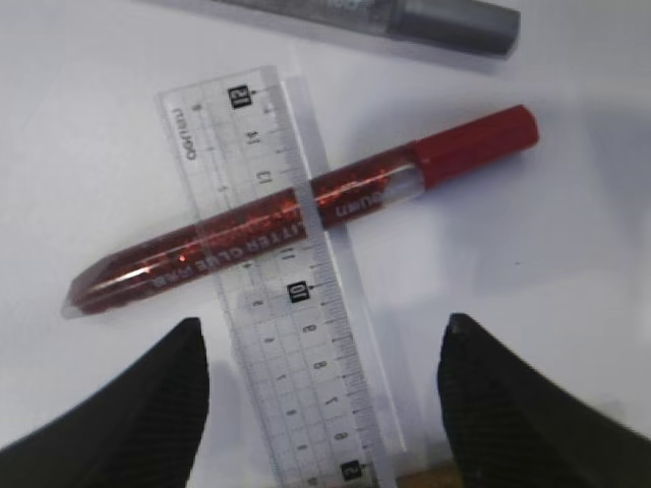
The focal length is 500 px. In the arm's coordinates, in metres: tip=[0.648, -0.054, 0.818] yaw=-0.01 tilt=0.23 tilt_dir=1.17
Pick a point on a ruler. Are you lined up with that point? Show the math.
Ruler: at (295, 294)
Going straight down, the gripper lands at: (319, 313)
Error right in the image ≈ -0.006 m
Error up in the image ≈ 0.005 m
Image right, in the arm's axes = (cos(yaw), sin(yaw)) = (cos(-0.01), sin(-0.01)) = (1.000, -0.010)
Image up, in the arm's axes = (-sin(yaw), cos(yaw)) = (0.010, 1.000)
Move = error right × image right + error up × image up = -0.006 × (1.000, -0.010) + 0.005 × (0.010, 1.000) = (-0.006, 0.005) m
Goal = tip + move = (0.648, -0.054) + (-0.006, 0.005) = (0.642, -0.049) m
Distance to move = √((-0.006)² + 0.005²) = 0.008 m
Lined up (within 0.02 m)? 0.008 < 0.02, so yes
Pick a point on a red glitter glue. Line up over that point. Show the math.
Red glitter glue: at (355, 189)
Going straight down, the gripper lands at: (319, 313)
Error right in the image ≈ 0.010 m
Error up in the image ≈ 0.032 m
Image right, in the arm's axes = (cos(yaw), sin(yaw)) = (cos(-0.01), sin(-0.01)) = (1.000, -0.010)
Image up, in the arm's axes = (-sin(yaw), cos(yaw)) = (0.010, 1.000)
Move = error right × image right + error up × image up = 0.010 × (1.000, -0.010) + 0.032 × (0.010, 1.000) = (0.010, 0.032) m
Goal = tip + move = (0.648, -0.054) + (0.010, 0.032) = (0.658, -0.022) m
Distance to move = √(0.010² + 0.032²) = 0.034 m
Lined up to begin with (within 0.02 m)? 0.034 ≥ 0.02, so no
